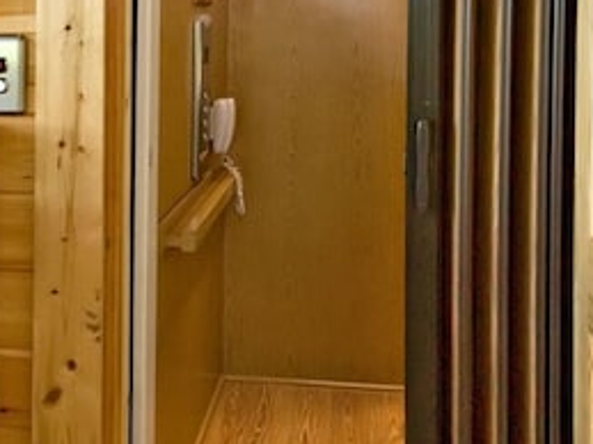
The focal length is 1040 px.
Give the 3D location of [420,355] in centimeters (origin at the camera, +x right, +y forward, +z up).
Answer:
(25, 220, -27)

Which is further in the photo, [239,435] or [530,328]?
[239,435]

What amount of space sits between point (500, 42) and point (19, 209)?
3.24 feet

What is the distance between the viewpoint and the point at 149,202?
2.19 m

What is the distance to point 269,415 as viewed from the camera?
3647 millimetres

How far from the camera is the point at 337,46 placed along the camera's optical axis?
3831 mm

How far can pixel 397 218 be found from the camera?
12.7ft

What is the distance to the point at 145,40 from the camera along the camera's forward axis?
6.90 ft

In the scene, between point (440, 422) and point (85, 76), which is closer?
point (85, 76)

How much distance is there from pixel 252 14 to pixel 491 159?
1910 mm

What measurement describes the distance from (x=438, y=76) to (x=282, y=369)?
210 cm

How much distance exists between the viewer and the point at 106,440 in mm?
1943

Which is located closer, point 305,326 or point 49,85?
point 49,85

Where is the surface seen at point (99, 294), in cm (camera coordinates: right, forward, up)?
(-36, 188, -13)

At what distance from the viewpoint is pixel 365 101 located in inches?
151

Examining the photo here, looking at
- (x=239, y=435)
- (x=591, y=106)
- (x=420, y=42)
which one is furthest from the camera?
(x=239, y=435)

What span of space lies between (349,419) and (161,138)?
1520 millimetres

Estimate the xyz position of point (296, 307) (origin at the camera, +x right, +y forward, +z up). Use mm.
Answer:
(-5, 3959, -321)

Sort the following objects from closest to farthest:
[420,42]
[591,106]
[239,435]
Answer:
[591,106] → [420,42] → [239,435]

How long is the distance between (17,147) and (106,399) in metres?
0.50

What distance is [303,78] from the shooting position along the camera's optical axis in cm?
386

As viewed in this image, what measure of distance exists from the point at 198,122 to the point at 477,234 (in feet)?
4.17

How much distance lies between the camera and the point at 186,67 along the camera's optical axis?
115 inches
